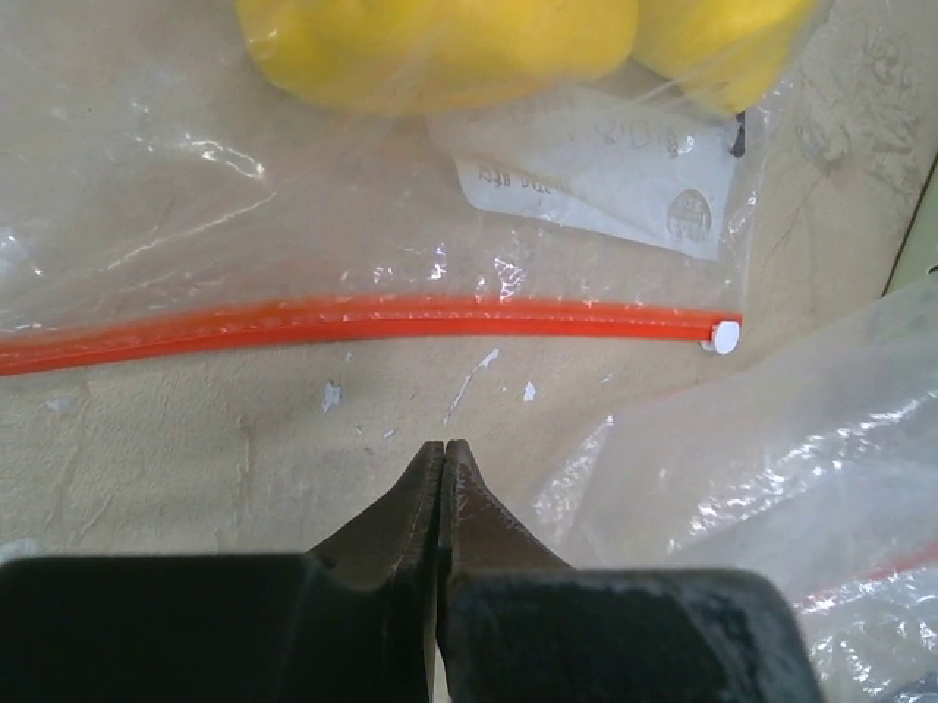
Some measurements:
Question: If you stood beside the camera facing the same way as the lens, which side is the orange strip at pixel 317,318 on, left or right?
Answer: Left

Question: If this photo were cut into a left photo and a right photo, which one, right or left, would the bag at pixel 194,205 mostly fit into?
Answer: Left

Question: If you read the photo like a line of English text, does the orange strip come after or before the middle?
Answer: Before

